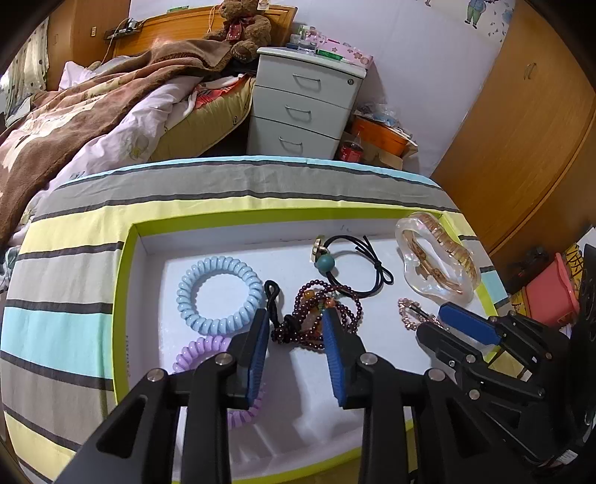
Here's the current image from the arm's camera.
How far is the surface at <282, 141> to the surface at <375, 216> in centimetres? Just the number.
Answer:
83.3
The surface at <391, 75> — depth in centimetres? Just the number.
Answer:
83.3
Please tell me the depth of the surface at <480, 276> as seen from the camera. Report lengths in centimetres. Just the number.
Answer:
14.9
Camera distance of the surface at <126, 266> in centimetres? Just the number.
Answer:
10.7
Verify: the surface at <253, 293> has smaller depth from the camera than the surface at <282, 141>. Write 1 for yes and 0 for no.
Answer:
1
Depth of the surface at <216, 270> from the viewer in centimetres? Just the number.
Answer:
14.5
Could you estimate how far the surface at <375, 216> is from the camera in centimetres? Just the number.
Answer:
18.1
